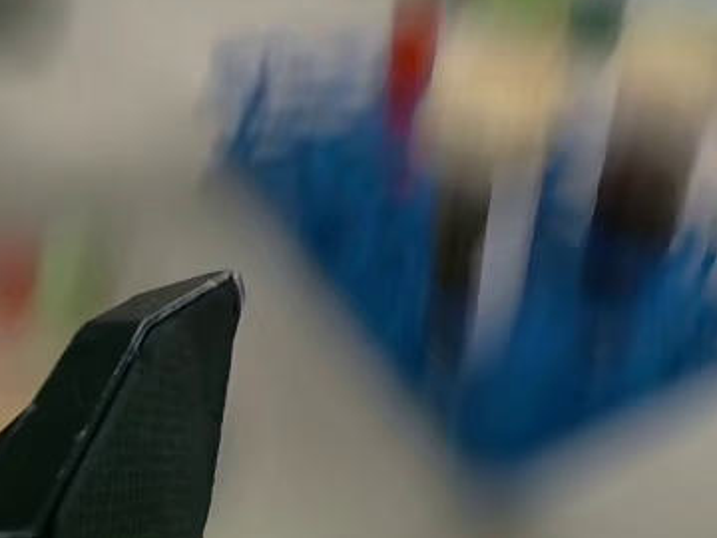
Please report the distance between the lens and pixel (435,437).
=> Its depth is about 9.1 in.
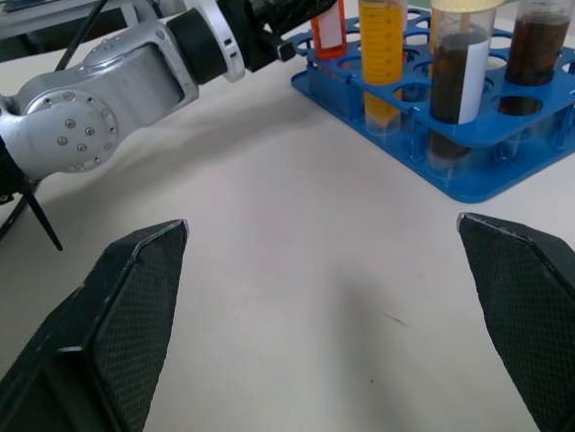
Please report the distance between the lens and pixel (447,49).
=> Its depth is about 7.9 in.
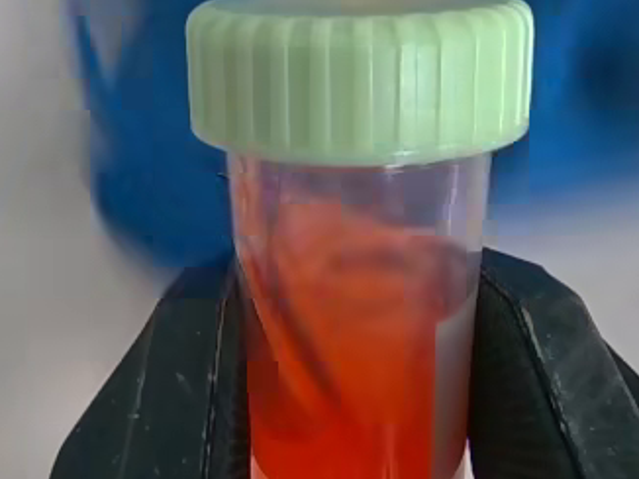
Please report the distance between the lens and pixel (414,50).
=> Its depth is about 2.6 in.
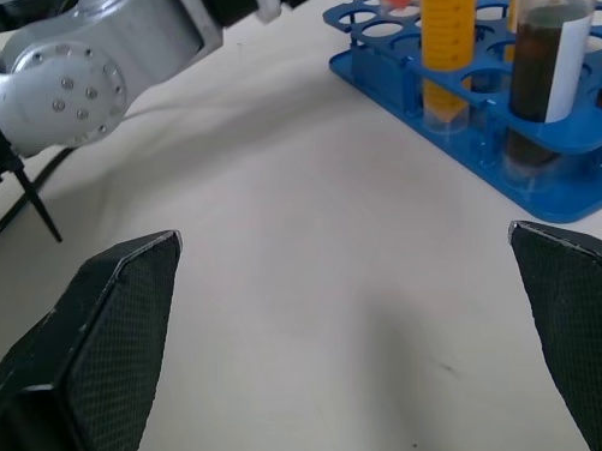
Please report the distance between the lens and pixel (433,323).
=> Its depth is about 7.3 in.
